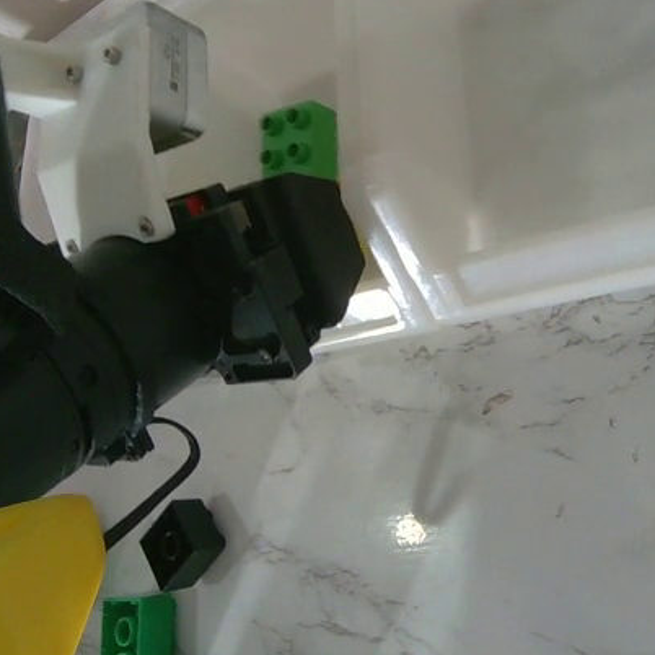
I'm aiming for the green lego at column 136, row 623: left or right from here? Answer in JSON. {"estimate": "left"}
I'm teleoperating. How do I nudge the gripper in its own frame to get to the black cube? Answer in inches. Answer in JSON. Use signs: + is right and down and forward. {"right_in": -4.6, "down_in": 6.9, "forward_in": 6.4}
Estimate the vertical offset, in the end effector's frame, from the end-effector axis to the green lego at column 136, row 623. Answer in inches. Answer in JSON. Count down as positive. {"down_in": 8.5}
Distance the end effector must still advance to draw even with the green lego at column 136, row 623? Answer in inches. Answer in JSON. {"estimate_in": 5.8}
